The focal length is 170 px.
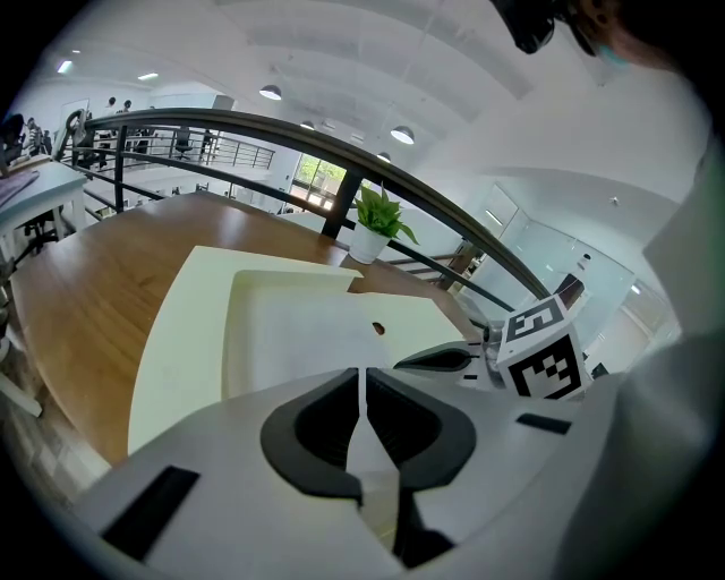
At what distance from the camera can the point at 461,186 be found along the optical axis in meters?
2.818

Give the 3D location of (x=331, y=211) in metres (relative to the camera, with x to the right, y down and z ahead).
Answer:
(-0.100, -0.257, 0.542)

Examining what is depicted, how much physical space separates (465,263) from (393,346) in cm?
235.6

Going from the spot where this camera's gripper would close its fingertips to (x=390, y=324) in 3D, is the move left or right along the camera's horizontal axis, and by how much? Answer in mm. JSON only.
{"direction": "right", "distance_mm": 44}

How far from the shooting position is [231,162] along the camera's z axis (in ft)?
11.041

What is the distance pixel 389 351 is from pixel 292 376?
0.143m

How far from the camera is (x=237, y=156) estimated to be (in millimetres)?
3426

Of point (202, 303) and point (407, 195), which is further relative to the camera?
point (407, 195)

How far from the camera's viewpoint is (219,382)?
7.9 cm

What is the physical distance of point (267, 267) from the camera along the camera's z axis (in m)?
0.186

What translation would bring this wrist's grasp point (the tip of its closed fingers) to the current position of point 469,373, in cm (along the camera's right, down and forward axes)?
(10.1, 3.3, 3.5)

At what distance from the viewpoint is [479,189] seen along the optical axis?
258.7cm

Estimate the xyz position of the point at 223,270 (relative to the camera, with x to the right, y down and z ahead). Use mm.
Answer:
(-141, -18, 148)

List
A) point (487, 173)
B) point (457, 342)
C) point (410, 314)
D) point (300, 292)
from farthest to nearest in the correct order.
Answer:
point (487, 173), point (410, 314), point (300, 292), point (457, 342)

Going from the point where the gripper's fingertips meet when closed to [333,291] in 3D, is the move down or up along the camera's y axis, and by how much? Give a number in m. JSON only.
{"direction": "up", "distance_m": 0.046}

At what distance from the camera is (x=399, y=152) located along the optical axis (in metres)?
4.517

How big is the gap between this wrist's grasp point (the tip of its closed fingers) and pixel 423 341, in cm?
22.7

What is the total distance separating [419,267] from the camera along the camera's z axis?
2.262 metres

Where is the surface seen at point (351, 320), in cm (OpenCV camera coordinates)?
(-1.5, 5.1, 26.7)

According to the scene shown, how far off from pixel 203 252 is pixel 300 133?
48.9 cm

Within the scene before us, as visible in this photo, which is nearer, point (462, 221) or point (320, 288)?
point (320, 288)

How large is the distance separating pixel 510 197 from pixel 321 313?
4243 mm

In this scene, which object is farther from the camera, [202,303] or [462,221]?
[462,221]

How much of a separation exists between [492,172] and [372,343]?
3.408 metres

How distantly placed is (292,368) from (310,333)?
5.5cm

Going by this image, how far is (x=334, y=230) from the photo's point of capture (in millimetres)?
565

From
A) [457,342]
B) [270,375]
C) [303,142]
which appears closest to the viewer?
[270,375]
